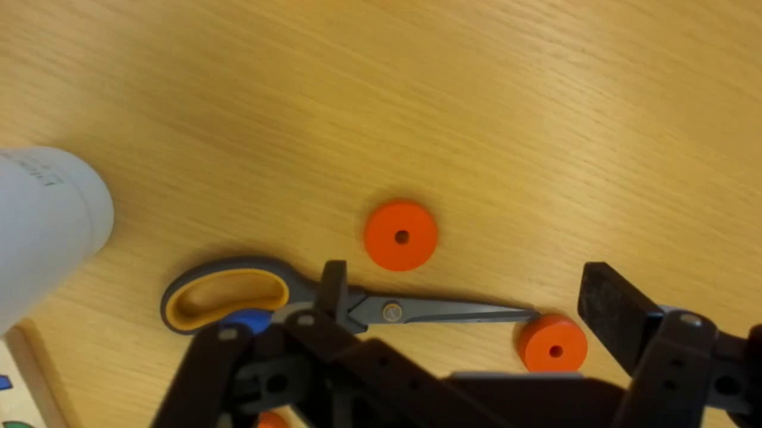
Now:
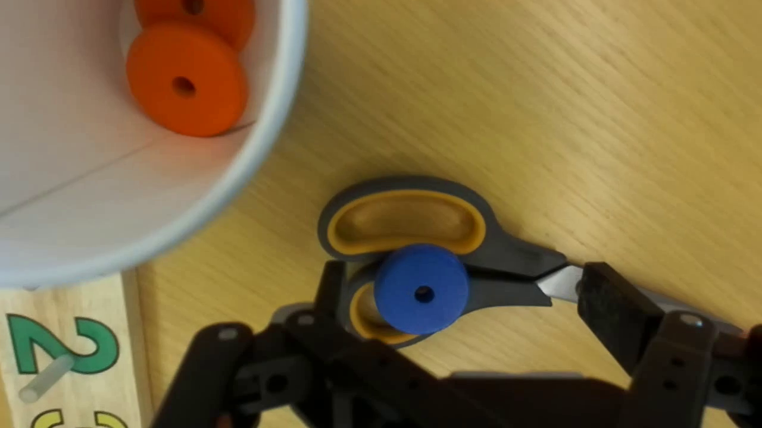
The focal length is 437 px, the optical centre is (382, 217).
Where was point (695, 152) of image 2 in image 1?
[442, 187]
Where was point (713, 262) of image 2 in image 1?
[495, 266]
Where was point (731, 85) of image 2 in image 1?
[449, 132]
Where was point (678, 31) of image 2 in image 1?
[389, 105]
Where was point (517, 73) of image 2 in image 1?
[276, 165]
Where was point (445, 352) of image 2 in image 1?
hidden
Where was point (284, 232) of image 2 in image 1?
[143, 321]
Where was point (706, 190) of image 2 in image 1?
[464, 213]
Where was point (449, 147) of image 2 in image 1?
[245, 229]
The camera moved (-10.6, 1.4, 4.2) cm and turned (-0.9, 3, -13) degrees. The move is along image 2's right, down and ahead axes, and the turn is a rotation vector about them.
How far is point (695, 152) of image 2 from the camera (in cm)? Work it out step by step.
Same point in image 1: (442, 187)
Lens distortion: small
Without the rotation = (442, 187) rotated by (0.9, -3, 13) degrees = (425, 192)
Parallax in x = 425 - 695 = -270 px
Pixels from centre = 425 - 382 = 43 px
Depth = (focal length · move right - pixels from centre · move ahead) / parallax = (437 · (-10.6) - 43 · 4.2) / (-270) = (-4632.2 - 180.6) / (-270) = -4812.8 / (-270) = 17.8 cm
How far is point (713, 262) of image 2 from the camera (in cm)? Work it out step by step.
Same point in image 1: (495, 266)
Lens distortion: small
Without the rotation = (495, 266) rotated by (0.9, -3, 13) degrees = (458, 280)
Parallax in x = 458 - 713 = -255 px
Pixels from centre = 458 - 382 = 76 px
Depth = (focal length · move right - pixels from centre · move ahead) / parallax = (437 · (-10.6) - 76 · 4.2) / (-255) = (-4632.2 - 319.2) / (-255) = -4951.4 / (-255) = 19.4 cm
